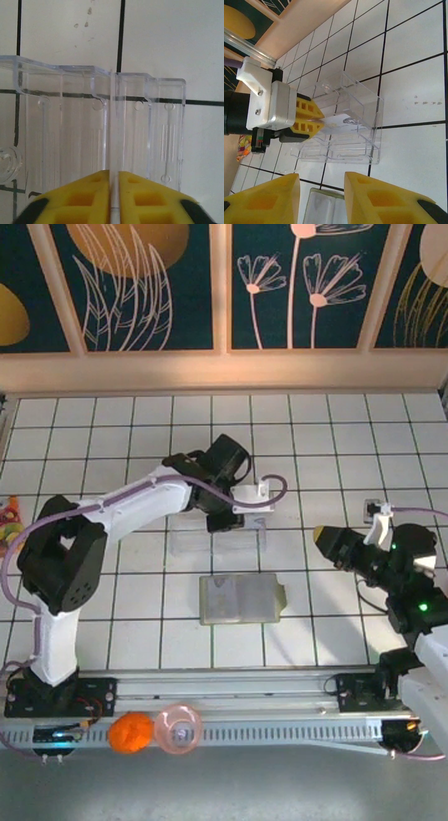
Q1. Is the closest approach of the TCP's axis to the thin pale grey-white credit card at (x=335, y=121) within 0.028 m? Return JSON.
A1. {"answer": false}

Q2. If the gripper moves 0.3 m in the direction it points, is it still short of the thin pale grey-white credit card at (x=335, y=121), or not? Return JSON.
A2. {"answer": false}

